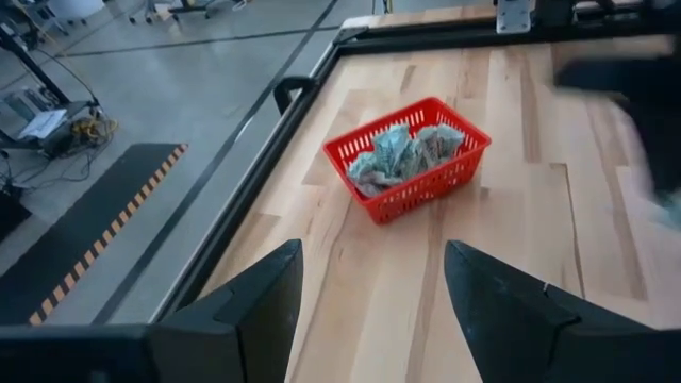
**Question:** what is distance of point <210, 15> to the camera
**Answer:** The camera is 381.0 centimetres from point <210, 15>.

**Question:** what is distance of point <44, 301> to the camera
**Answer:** The camera is 152.2 centimetres from point <44, 301>.

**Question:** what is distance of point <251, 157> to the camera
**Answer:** The camera is 193.7 centimetres from point <251, 157>.

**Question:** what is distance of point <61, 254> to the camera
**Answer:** The camera is 170.8 centimetres from point <61, 254>.

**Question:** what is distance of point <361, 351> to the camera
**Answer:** The camera is 29.2 centimetres from point <361, 351>.

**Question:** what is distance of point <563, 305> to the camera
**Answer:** The camera is 6.5 centimetres from point <563, 305>.

